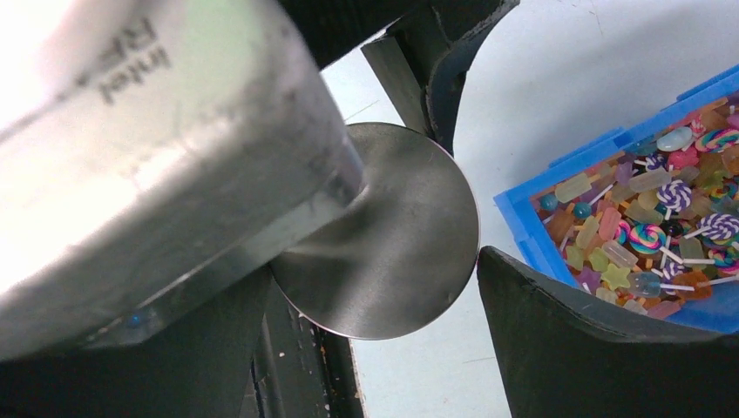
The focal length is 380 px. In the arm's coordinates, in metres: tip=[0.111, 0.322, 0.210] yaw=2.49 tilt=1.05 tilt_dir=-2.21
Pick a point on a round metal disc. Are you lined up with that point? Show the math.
Round metal disc: at (373, 276)
Going straight down, the gripper lands at: (370, 254)
Offset right in the picture ≈ 0.002 m
Offset up in the picture ≈ -0.009 m
Picture right, in the arm's axes = (cos(yaw), sin(yaw)) = (cos(2.49), sin(2.49)) = (-0.795, 0.606)
Picture up, in the arm's axes = (-sin(yaw), cos(yaw)) = (-0.606, -0.795)
Move = offset right × picture right + offset up × picture up = 0.002 × (-0.795, 0.606) + (-0.009) × (-0.606, -0.795) = (0.004, 0.008) m
Goal = tip + move = (0.111, 0.322) + (0.004, 0.008) = (0.115, 0.330) m
Distance to move = √(0.004² + 0.008²) = 0.009 m
Lined up (within 0.02 m)? 0.009 < 0.02, so yes
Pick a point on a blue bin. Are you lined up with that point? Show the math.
Blue bin: at (712, 313)
Going straight down, the gripper lands at: (370, 254)
Offset right in the picture ≈ 0.233 m
Offset up in the picture ≈ -0.038 m
Picture right, in the arm's axes = (cos(yaw), sin(yaw)) = (cos(2.49), sin(2.49)) = (-0.795, 0.606)
Picture up, in the arm's axes = (-sin(yaw), cos(yaw)) = (-0.606, -0.795)
Move = offset right × picture right + offset up × picture up = 0.233 × (-0.795, 0.606) + (-0.038) × (-0.606, -0.795) = (-0.162, 0.171) m
Goal = tip + move = (0.111, 0.322) + (-0.162, 0.171) = (-0.051, 0.493) m
Distance to move = √((-0.162)² + 0.171²) = 0.236 m
Lined up (within 0.02 m)? 0.236 ≥ 0.02, so no
